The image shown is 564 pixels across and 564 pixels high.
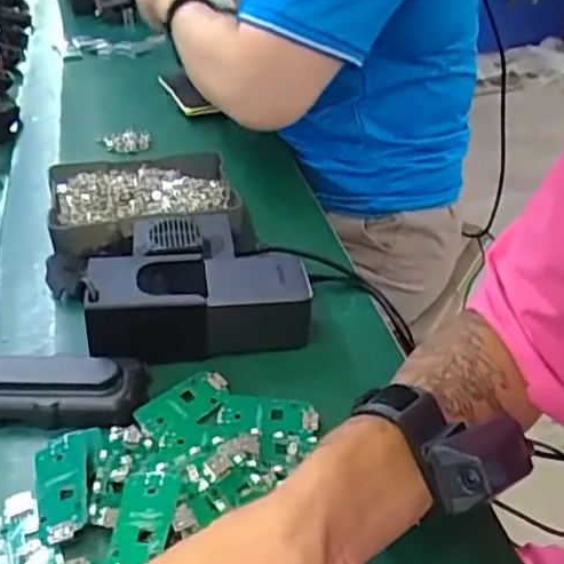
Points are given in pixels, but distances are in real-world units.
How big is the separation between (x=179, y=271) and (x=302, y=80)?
272 mm

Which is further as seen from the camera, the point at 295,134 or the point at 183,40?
the point at 295,134

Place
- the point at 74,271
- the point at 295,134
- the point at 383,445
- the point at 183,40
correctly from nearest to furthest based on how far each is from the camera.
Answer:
the point at 383,445
the point at 74,271
the point at 183,40
the point at 295,134

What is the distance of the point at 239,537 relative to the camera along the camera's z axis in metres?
0.26

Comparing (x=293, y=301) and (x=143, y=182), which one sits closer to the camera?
(x=293, y=301)

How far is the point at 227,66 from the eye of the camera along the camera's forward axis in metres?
0.63

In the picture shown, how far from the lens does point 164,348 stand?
0.48 meters

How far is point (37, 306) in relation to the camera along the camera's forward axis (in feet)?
1.75

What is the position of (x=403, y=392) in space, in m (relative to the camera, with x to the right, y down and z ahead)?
(0.064, 0.059, 0.355)

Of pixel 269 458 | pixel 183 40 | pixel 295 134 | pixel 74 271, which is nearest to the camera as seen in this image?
pixel 269 458

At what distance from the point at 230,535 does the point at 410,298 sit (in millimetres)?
622

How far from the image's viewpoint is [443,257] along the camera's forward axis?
848 millimetres

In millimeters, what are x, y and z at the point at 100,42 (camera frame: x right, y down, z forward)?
(-276, -363, 1030)

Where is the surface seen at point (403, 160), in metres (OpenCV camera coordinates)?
(0.140, -0.140, 0.775)

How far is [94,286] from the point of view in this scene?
46.1 cm

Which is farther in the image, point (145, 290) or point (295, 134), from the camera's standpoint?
point (295, 134)

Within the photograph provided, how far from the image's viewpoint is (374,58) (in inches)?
26.94

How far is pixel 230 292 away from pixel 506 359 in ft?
0.61

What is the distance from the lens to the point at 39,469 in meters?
0.40

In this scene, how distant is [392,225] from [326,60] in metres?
0.22

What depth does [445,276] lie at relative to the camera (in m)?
0.87

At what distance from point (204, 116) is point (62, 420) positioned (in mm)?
499

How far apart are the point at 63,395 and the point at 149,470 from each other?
0.08 m
